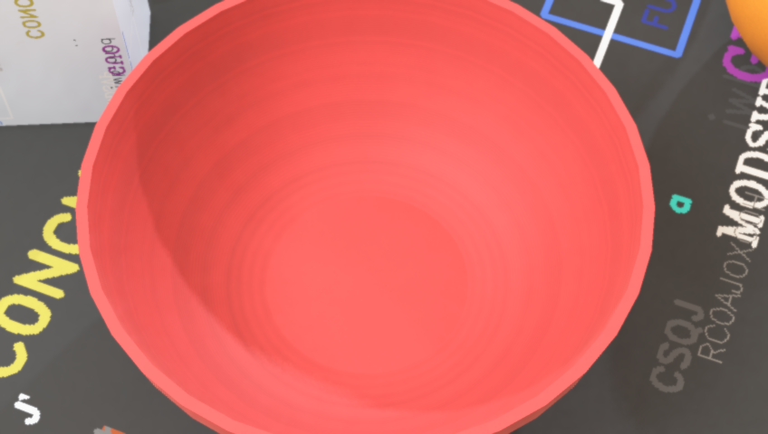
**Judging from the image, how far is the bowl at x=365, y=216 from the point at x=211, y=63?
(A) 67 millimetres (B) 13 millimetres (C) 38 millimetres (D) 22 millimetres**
(A)

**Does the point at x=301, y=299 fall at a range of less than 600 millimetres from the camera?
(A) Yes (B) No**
(A)

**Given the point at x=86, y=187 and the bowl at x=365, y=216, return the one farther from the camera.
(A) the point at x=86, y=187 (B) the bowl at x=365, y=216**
(B)

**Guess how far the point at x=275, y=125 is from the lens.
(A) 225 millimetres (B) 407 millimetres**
(B)

